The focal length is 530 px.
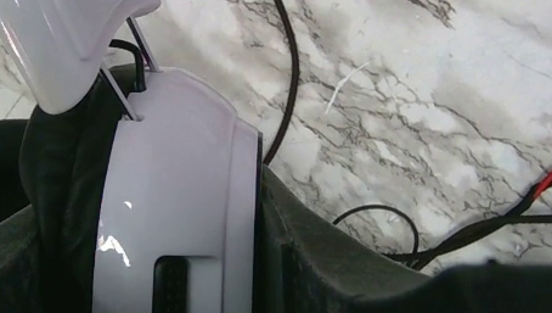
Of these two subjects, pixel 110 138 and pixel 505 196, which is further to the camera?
pixel 505 196

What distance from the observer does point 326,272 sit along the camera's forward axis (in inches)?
2.99

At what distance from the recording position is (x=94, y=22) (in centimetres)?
10.1

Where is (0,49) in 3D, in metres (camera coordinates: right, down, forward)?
(-0.187, -0.072, 0.331)

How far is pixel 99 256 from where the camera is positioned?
104mm

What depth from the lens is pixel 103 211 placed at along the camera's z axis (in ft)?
0.349

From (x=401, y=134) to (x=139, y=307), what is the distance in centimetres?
25.3

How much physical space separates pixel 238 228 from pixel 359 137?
0.228 metres

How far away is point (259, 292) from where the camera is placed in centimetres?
11.5

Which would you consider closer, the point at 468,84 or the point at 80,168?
the point at 80,168

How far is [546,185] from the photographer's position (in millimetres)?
332

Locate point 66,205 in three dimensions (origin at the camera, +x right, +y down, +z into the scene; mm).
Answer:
(-42, 10, 102)

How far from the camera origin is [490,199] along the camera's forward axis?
0.336 meters

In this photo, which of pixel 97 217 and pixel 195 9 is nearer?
pixel 97 217

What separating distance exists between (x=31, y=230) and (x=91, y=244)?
19 millimetres

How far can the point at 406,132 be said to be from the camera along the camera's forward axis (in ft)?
1.089

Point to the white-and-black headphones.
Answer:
(174,200)

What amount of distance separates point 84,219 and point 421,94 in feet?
0.863
